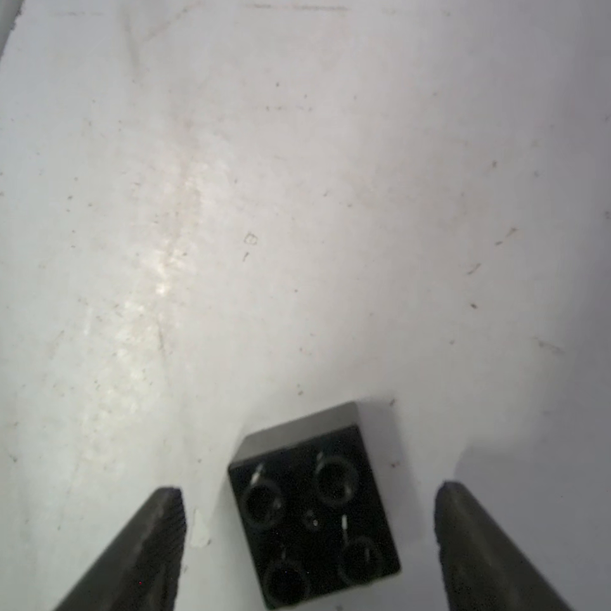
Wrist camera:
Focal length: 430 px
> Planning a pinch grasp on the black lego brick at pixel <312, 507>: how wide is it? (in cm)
3.1 centimeters
